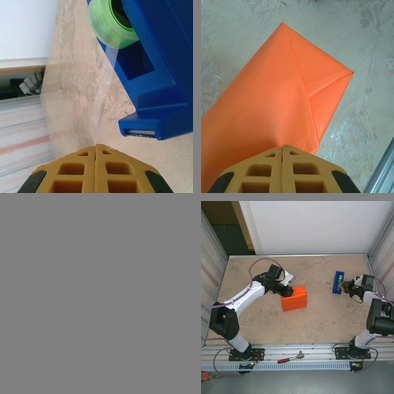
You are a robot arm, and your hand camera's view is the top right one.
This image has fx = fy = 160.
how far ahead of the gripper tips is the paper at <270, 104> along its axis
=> 1.3 centimeters more.
